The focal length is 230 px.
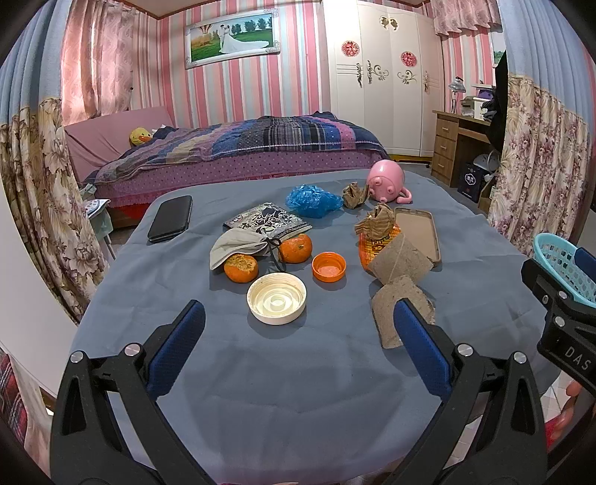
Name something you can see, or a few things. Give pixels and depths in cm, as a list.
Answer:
- bench [298,373]: 17.3 cm
- white lid [276,297]: 23.9 cm
- blue plastic bag [314,200]: 37.9 cm
- orange cap [329,266]: 28.0 cm

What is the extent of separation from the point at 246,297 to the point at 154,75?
3.674 m

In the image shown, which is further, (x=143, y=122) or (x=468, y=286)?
(x=143, y=122)

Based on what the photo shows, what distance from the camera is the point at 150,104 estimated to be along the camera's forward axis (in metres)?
2.251

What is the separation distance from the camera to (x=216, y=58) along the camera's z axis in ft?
7.559

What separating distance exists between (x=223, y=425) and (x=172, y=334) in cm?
12.1

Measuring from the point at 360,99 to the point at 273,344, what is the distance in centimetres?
275.8

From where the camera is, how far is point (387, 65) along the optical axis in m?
2.001

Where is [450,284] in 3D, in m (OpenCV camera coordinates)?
(0.194, 0.059, 0.240)

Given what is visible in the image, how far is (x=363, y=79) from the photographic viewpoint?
2115 millimetres

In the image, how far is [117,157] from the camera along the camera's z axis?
5.257 feet

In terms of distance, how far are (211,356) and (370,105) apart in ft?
9.278

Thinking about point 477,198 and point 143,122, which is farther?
point 143,122

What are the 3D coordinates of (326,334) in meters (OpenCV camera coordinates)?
(0.028, 0.093, 0.206)

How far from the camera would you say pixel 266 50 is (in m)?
2.313

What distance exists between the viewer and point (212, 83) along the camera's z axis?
2.514m

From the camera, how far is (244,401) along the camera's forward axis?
0.150 m

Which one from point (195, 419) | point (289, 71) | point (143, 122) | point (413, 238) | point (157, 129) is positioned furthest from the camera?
point (289, 71)
